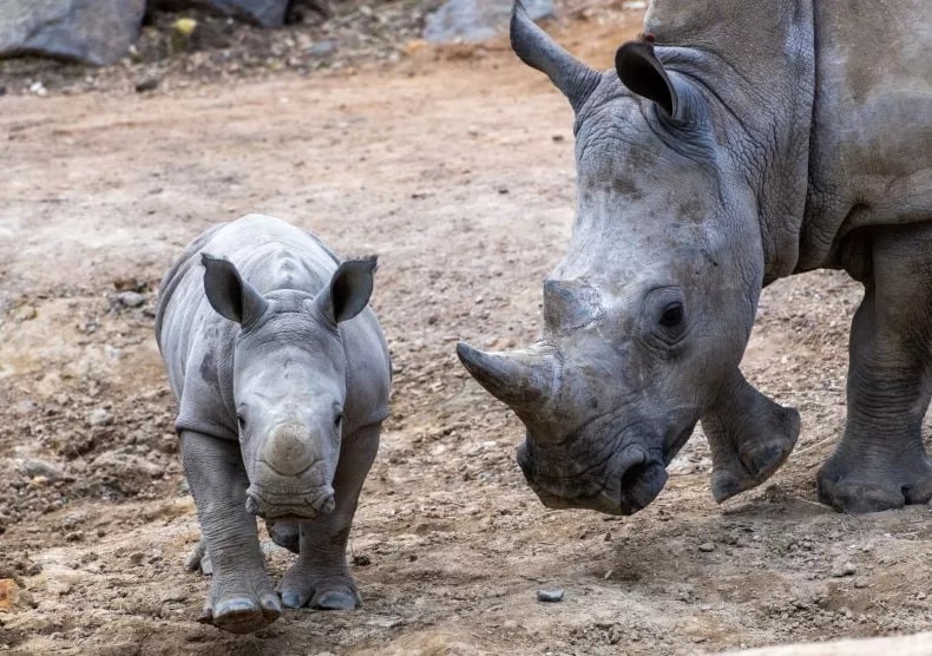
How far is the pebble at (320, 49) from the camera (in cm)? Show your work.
Edge pixels: (308, 49), (335, 47)
Real size ≈ 28.6 cm
Apparent size = √((335 − 308)² + (49 − 47)²) = 27 px
Focal length ≈ 3330 px
Depth = focal length × real size ÷ apparent size = 3330 × 28.6 ÷ 27 = 3527.3 cm
